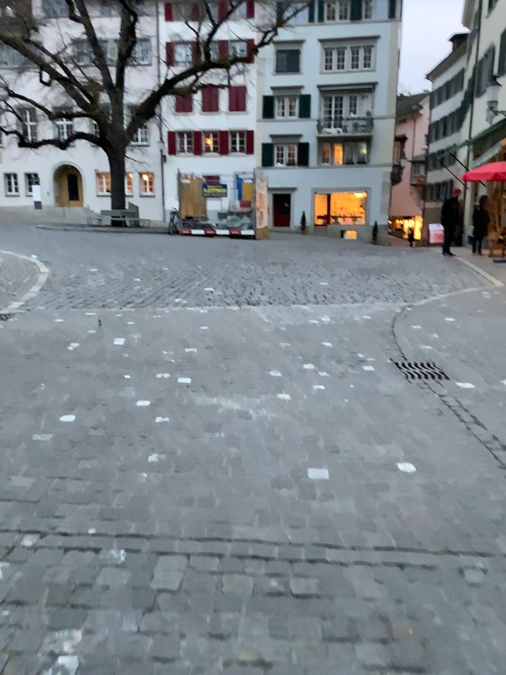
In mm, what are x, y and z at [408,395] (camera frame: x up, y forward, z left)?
(-477, 4086, -1141)

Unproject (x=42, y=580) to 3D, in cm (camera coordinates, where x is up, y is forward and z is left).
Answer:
(-87, 195, 73)

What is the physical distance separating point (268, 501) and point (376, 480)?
0.59m

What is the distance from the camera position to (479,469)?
2941 mm

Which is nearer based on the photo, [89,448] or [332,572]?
[332,572]

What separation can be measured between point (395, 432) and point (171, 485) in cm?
146

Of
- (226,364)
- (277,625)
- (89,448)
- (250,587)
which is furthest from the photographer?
(226,364)

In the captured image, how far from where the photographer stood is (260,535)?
2.27 m

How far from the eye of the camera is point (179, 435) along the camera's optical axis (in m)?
3.23

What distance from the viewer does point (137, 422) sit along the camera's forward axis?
339 cm

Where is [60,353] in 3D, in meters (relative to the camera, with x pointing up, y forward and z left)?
(-0.19, 4.68, 1.60)

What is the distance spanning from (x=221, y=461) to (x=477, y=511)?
1243mm

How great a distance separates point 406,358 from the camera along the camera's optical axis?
16.1ft

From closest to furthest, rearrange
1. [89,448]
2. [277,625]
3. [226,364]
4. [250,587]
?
[277,625]
[250,587]
[89,448]
[226,364]

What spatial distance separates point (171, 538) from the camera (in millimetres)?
2225

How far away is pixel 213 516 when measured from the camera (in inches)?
94.1

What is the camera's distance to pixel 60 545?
84.8 inches

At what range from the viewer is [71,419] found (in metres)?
3.39

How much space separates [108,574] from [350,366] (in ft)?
10.1

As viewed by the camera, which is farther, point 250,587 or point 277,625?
point 250,587

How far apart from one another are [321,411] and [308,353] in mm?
1324

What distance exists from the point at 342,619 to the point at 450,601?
40 cm
